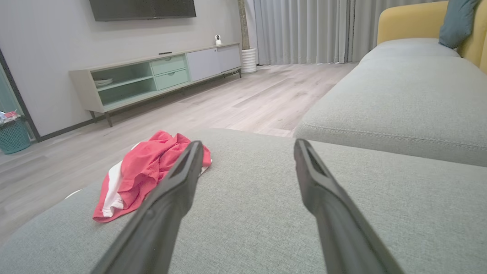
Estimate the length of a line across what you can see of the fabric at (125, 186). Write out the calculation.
Real span: about 21.3 cm
Opposite edges: (96, 221), (170, 134)
Span in pixels = sqrt((170 - 96)^2 + (221 - 134)^2) = 114 px
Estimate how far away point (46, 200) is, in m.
1.064
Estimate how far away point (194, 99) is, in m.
2.494
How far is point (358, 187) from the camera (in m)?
0.298
